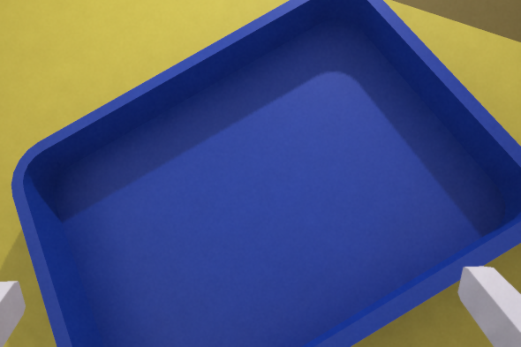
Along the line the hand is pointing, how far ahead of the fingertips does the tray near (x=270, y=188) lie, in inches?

Roughly 4.5 inches ahead of the tips.

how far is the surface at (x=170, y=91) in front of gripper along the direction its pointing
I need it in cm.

14.8 centimetres.

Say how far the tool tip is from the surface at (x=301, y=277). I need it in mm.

I'd put it at 112 millimetres.

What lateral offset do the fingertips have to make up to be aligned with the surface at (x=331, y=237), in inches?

Maybe 1.9 inches to the right.

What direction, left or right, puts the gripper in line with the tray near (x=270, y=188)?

For the tray near (x=270, y=188), it's right.

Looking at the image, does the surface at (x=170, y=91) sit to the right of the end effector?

No

